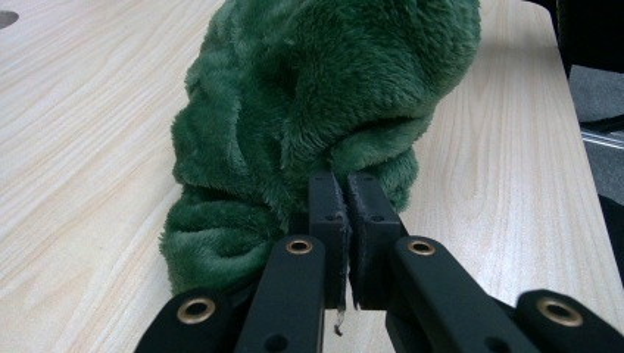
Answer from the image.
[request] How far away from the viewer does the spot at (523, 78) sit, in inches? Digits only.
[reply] 10.1
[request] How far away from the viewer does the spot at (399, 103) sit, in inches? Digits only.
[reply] 4.1
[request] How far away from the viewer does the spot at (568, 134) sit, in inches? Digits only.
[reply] 8.5
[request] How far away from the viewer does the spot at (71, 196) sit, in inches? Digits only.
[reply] 7.0
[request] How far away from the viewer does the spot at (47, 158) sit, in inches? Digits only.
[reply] 7.7
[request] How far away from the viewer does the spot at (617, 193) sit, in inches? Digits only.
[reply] 39.8
